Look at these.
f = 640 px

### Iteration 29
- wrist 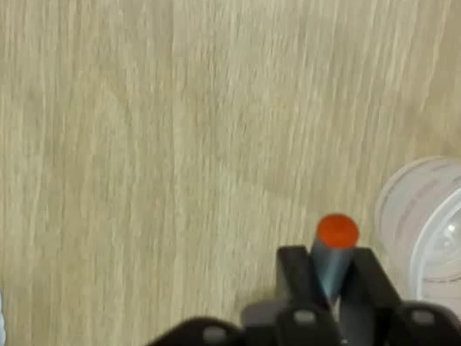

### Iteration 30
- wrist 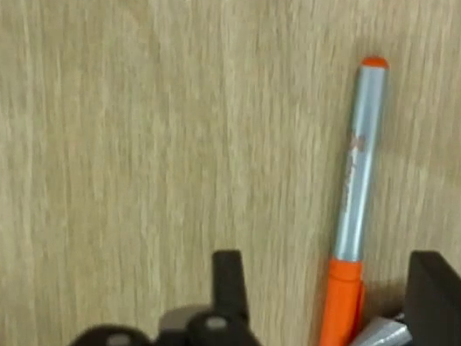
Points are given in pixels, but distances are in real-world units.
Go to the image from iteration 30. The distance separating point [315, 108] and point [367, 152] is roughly 25 mm.
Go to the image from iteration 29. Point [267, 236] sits 362 mm from the camera.
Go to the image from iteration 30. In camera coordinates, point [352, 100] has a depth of 233 mm.
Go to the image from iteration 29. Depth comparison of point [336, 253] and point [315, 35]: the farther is point [315, 35].
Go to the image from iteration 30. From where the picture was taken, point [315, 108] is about 234 mm away.
